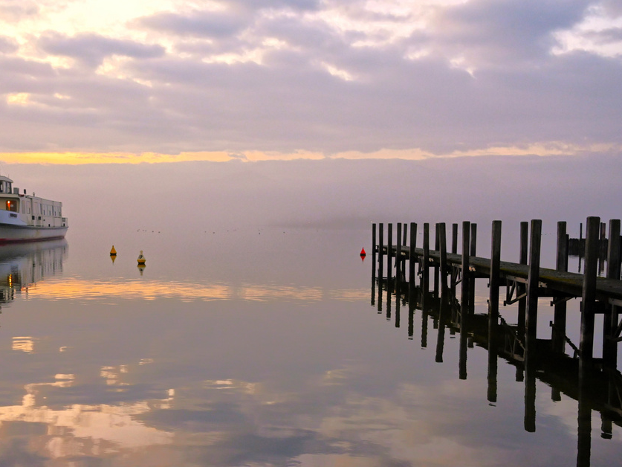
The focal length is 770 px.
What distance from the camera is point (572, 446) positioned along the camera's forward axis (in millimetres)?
10920

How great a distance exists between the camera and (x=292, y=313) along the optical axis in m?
26.4

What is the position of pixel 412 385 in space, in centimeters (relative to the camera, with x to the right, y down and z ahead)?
(198, 298, 1502)

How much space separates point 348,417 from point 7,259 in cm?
4429

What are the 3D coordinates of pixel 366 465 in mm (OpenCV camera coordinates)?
(695, 2896, 9506)

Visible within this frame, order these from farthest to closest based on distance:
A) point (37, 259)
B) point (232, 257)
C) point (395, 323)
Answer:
point (232, 257) > point (37, 259) > point (395, 323)

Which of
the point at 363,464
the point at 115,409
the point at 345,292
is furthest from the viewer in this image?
the point at 345,292

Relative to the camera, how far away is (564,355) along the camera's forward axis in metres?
18.8

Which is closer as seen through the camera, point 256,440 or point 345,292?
point 256,440

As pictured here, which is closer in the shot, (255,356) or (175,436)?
(175,436)

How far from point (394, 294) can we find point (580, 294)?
17510 mm

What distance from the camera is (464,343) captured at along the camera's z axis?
20.5 meters

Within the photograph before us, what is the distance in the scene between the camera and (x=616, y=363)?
17296mm

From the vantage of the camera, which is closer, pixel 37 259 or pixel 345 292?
pixel 345 292

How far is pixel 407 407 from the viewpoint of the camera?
42.9 feet

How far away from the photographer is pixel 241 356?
17538mm

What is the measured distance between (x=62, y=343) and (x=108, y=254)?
46.7 meters

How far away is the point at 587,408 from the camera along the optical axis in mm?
13318

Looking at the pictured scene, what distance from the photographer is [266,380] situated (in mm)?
14956

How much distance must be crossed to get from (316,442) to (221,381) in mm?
4545

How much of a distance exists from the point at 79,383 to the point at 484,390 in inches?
302

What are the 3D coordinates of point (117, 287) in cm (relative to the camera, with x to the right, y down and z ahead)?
(-868, 243, 3425)

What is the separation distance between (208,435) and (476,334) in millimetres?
13050
